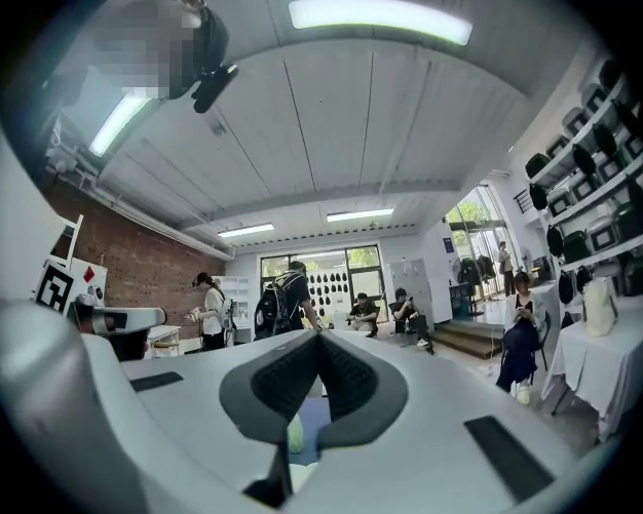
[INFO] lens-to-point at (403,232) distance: 4.1 meters
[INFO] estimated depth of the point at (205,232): 3.5 meters
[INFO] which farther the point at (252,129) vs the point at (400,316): the point at (400,316)
